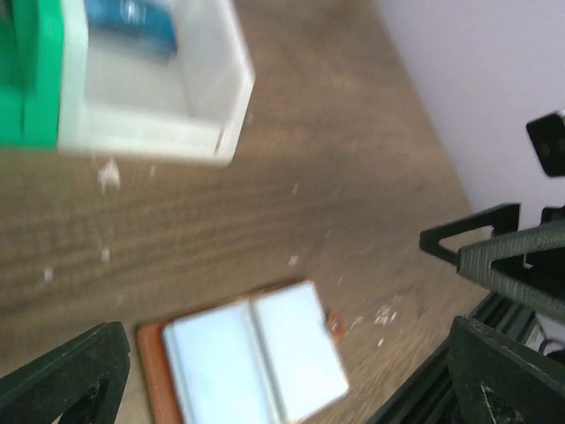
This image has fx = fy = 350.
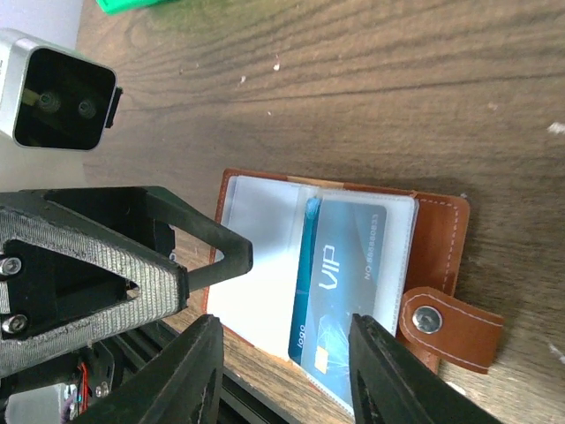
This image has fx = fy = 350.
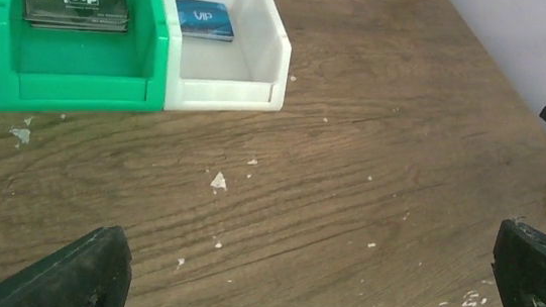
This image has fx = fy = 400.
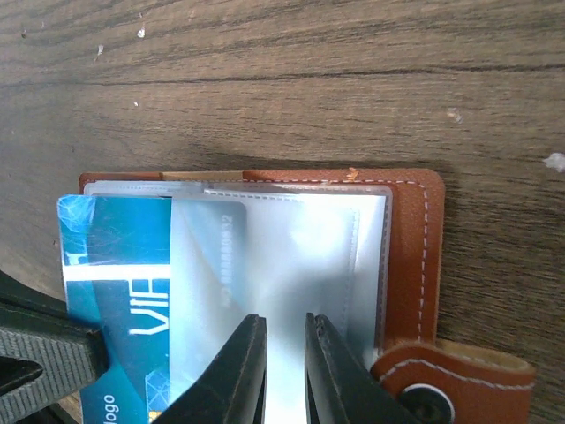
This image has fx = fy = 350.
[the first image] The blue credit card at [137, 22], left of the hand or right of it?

Left

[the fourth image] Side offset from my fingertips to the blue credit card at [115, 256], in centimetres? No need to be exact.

Left 5 centimetres

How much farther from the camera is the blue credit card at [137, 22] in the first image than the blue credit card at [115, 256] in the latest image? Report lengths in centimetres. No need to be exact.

19 centimetres

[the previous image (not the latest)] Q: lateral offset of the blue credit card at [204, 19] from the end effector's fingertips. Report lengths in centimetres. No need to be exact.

Left 13 centimetres

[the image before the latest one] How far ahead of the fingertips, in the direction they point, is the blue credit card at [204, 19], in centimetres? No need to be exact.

39 centimetres

